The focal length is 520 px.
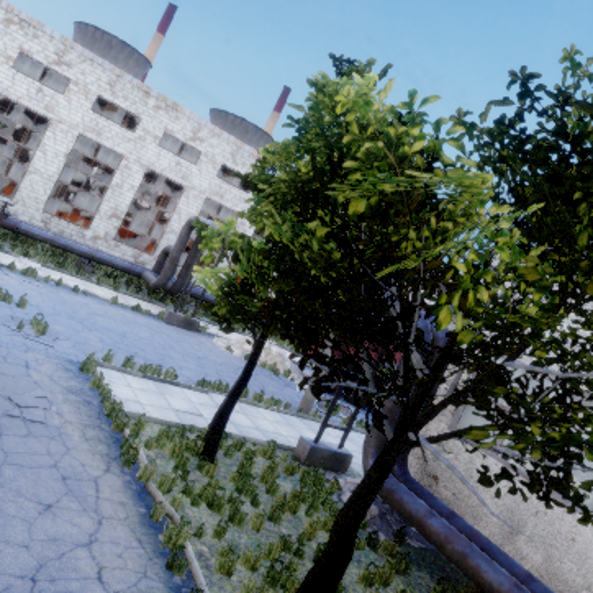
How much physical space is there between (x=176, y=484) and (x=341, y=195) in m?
7.52

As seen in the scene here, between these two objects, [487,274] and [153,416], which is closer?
[487,274]

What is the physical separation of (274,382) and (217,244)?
1207cm

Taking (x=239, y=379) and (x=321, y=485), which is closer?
(x=239, y=379)

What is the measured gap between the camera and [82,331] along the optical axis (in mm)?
17792

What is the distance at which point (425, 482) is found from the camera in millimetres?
14967

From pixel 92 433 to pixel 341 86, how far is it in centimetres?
917

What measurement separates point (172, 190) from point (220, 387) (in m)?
37.1

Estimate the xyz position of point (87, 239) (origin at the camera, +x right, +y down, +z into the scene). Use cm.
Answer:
(-1294, -360, 3184)

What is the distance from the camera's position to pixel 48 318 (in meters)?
17.4

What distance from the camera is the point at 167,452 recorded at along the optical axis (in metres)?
12.0

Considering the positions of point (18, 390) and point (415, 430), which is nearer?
point (415, 430)

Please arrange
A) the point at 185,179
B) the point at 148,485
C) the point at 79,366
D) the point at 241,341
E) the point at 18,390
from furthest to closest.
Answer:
1. the point at 185,179
2. the point at 241,341
3. the point at 79,366
4. the point at 18,390
5. the point at 148,485

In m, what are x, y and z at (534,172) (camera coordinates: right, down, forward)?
(2.69, -1.42, 5.90)

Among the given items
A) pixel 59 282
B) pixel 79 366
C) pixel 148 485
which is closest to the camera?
pixel 148 485

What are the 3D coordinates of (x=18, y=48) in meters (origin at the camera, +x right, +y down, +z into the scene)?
(-15.12, -13.52, 26.85)

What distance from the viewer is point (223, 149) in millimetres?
34769

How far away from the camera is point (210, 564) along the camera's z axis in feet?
29.4

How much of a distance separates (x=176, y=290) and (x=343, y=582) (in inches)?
815

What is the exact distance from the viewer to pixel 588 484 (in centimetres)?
714

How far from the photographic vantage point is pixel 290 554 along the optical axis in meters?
10.4

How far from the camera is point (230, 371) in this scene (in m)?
22.0

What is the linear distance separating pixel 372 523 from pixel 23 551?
28.2ft
